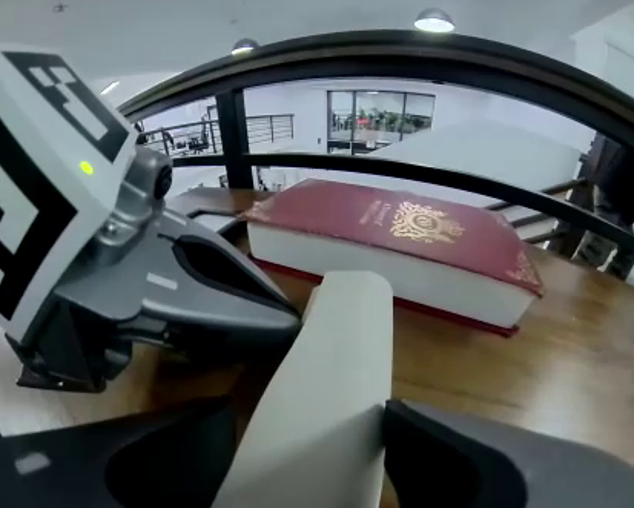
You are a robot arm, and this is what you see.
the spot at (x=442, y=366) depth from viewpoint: 14.0cm
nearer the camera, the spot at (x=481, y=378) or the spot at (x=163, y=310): The spot at (x=163, y=310)
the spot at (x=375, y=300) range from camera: 13.0cm
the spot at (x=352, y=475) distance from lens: 6.1cm
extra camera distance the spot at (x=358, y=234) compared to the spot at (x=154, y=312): 12.2cm
